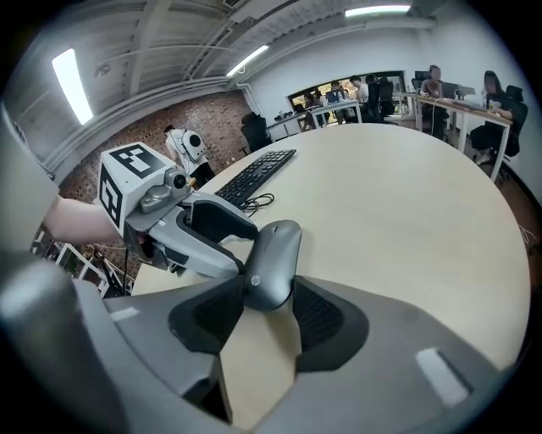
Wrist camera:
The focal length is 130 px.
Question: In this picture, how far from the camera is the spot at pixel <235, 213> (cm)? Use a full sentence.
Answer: In this image, the depth of the spot at pixel <235, 213> is roughly 17.5 centimeters.

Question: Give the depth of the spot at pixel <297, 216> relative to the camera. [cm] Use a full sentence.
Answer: The depth of the spot at pixel <297, 216> is 19.0 centimeters.

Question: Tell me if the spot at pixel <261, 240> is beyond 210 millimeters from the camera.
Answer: no

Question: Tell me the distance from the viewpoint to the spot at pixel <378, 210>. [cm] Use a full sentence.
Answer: The spot at pixel <378, 210> is at a depth of 13.1 centimeters.

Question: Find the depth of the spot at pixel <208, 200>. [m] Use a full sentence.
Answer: The spot at pixel <208, 200> has a depth from the camera of 0.167 meters.

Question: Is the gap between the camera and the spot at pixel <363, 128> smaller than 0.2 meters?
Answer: no

